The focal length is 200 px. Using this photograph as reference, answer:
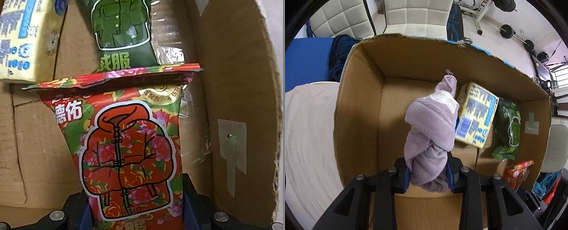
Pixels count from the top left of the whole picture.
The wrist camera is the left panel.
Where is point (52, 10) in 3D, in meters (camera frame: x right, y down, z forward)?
(-0.075, -0.090, 0.141)

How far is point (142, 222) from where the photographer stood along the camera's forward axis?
9.0 centimetres

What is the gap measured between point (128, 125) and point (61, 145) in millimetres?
115

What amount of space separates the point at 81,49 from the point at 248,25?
14.0cm

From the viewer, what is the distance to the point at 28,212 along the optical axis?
0.173 metres

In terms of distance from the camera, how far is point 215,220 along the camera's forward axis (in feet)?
0.231

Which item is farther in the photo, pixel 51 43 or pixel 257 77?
pixel 51 43

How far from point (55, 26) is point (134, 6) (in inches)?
3.17

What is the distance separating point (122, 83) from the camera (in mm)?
85

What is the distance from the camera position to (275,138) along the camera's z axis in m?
0.075

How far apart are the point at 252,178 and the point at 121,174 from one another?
7.4cm

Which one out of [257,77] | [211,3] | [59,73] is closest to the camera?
[257,77]

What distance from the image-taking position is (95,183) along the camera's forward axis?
88 mm

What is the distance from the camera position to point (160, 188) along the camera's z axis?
0.294ft

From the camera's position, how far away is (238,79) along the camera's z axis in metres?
0.106

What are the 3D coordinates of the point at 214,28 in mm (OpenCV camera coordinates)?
(50, -60, 122)

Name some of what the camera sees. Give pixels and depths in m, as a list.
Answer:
- red flowered snack bag (130, 153): 0.087 m

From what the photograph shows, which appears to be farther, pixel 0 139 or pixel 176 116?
pixel 0 139
